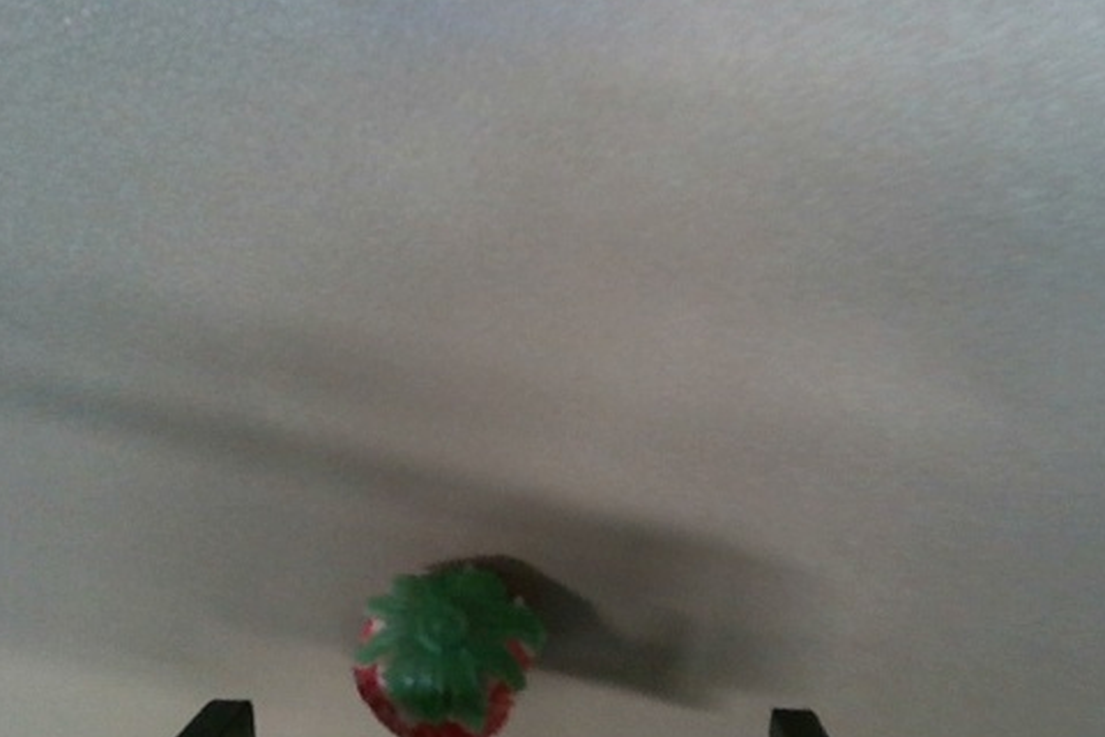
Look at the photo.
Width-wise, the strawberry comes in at 3 cm.
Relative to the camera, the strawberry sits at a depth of 15 cm.
